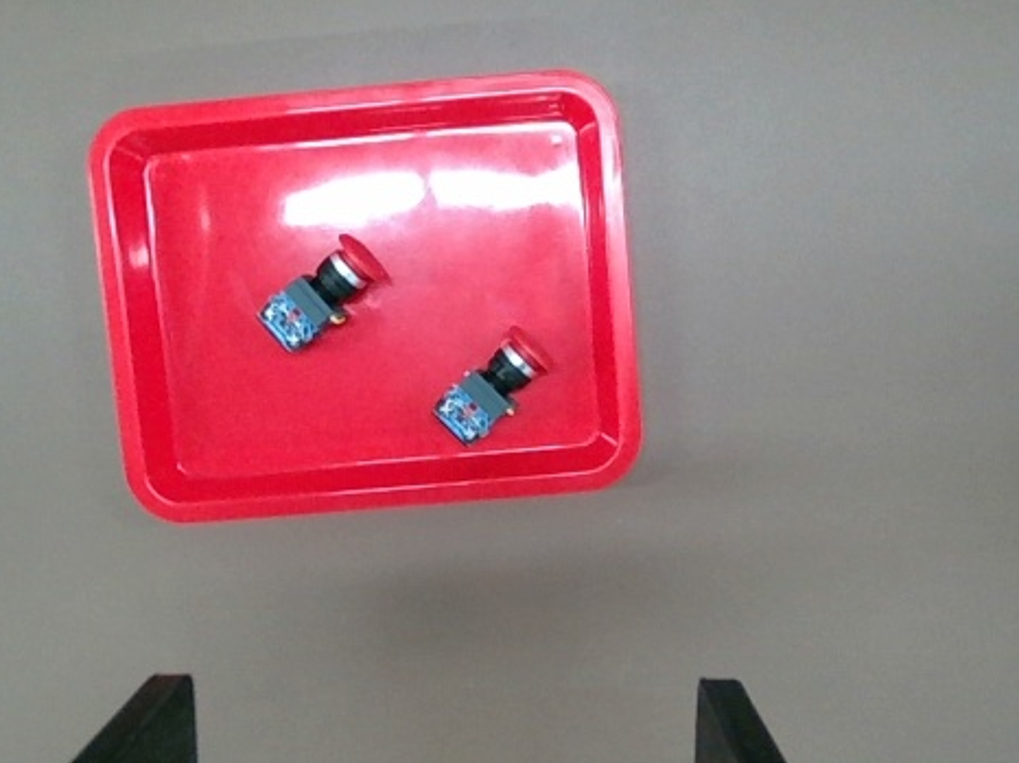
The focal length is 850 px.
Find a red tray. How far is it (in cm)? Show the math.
Pixel: (479, 184)
Edges: (109, 320), (627, 275)
Apparent size = √((627 - 109)² + (320 - 275)²) = 520 px
Actual size ≈ 32.8 cm
Depth = focal length · actual size / apparent size = 850 · 32.8 / 520 = 53.6 cm
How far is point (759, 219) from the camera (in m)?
0.55
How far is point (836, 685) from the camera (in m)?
0.58
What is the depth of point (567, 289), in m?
0.56
